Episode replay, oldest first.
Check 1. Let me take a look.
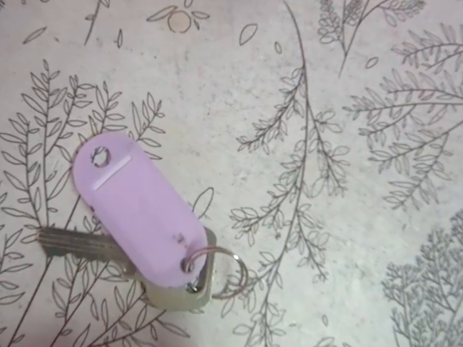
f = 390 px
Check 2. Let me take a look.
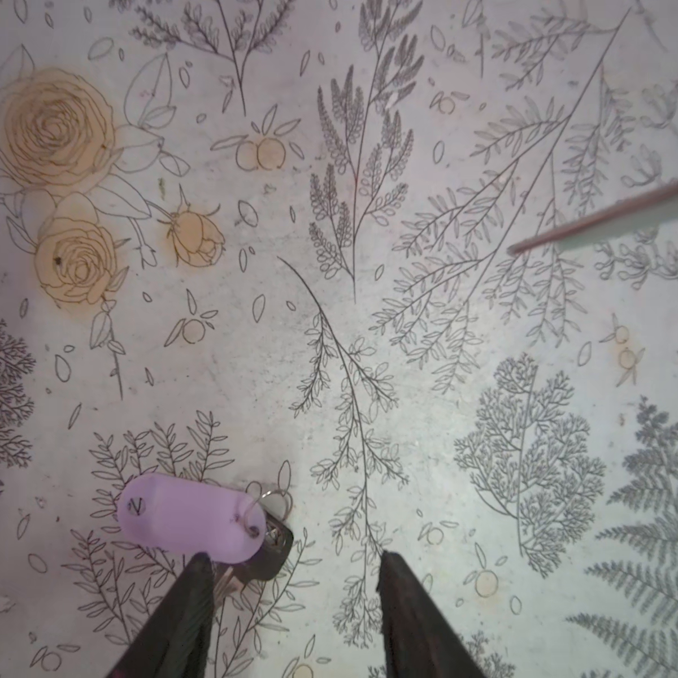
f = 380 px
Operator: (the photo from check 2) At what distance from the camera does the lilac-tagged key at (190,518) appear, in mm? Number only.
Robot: 127
